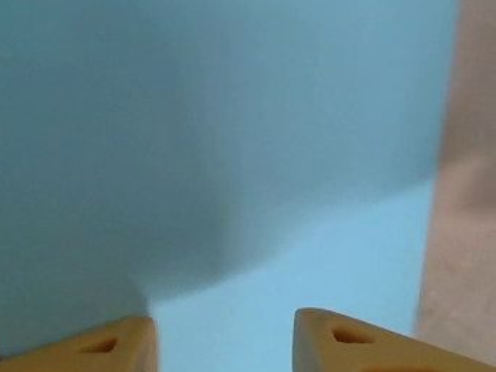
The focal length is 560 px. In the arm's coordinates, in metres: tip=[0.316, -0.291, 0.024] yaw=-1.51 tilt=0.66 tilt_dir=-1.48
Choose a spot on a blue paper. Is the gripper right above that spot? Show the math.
Blue paper: pixel (155, 13)
Going straight down, the gripper lands at: (195, 312)
Error right in the image: about -0.007 m
Error up in the image: about 0.055 m
Image right, in the arm's axes = (cos(yaw), sin(yaw)) = (cos(-1.51), sin(-1.51)) = (0.061, -0.998)
Image up, in the arm's axes = (-sin(yaw), cos(yaw)) = (0.998, 0.061)
Move = error right * image right + error up * image up = -0.007 * (0.061, -0.998) + 0.055 * (0.998, 0.061) = (0.054, 0.010) m
Goal = tip + move = (0.316, -0.291) + (0.054, 0.010) = (0.370, -0.281) m
Length of the move = sqrt(0.054^2 + 0.010^2) = 0.055 m
Lined up (within 0.02 m)? 0.055 >= 0.02, so no
